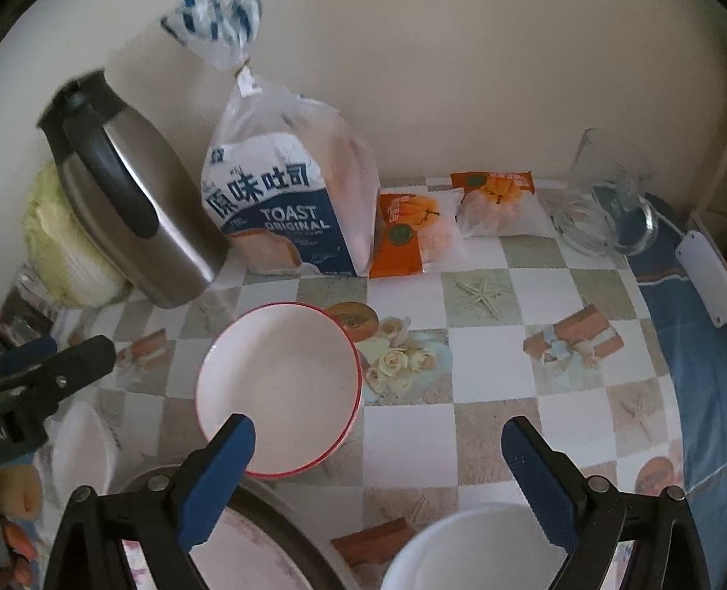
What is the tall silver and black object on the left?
It is a thermal jug with a black handle.

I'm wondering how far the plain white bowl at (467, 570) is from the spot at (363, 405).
14.2 cm

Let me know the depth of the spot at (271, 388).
23.2 cm

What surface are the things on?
A table with a checked, patterned cover

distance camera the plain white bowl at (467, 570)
12.6 cm

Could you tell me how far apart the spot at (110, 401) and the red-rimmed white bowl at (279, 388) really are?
23.2 cm

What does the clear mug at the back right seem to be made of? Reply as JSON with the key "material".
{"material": "glass"}

